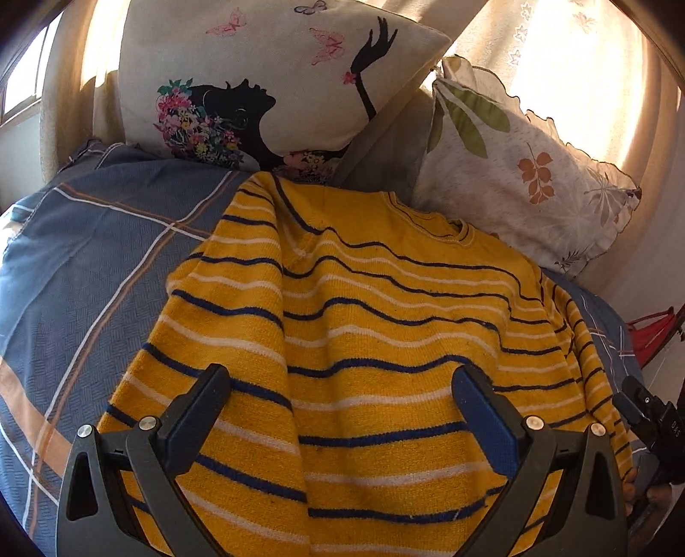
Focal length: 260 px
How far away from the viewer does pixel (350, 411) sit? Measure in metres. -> 0.115 metres
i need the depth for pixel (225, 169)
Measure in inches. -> 10.8 inches
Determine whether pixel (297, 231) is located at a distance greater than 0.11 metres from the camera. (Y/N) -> Y
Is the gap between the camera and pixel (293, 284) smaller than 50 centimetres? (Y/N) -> Y
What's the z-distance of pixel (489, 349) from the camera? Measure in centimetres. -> 15.6 centimetres
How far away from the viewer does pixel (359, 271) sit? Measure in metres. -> 0.192 metres
